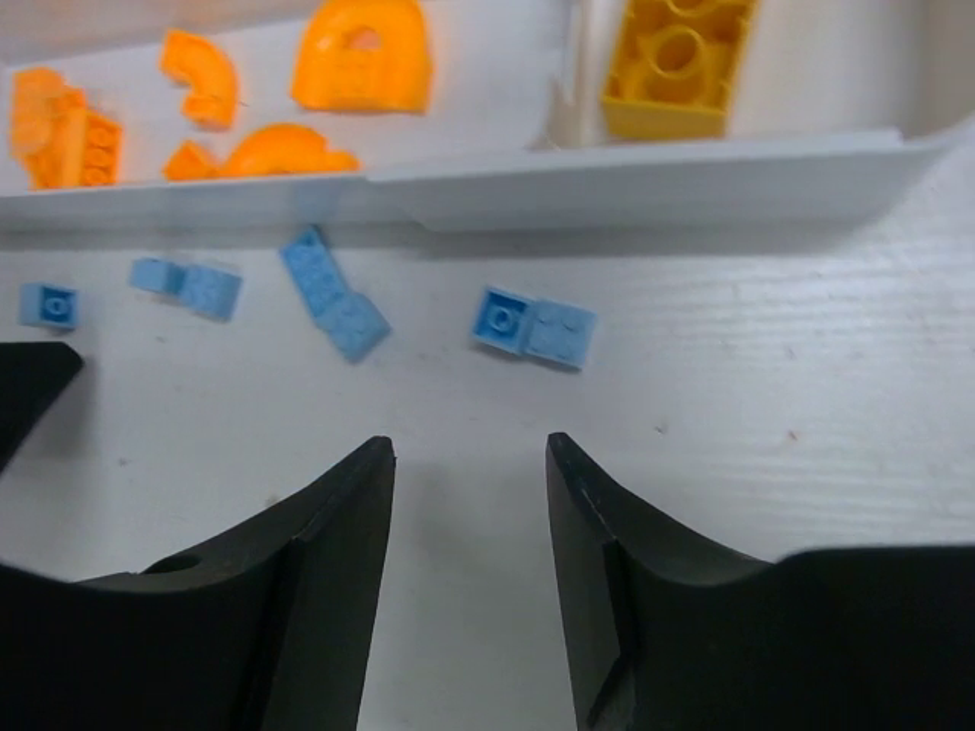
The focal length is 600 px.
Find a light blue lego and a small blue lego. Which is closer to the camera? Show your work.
Light blue lego: pixel (49, 305), depth ≈ 23.0 cm
Small blue lego: pixel (354, 323), depth ≈ 18.6 cm
Compare the depths: 18.6 < 23.0
Closer: small blue lego
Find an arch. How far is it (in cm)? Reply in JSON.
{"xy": [381, 75], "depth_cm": 18.9}
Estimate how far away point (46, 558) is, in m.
0.234
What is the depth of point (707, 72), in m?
0.148
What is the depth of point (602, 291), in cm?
17.3
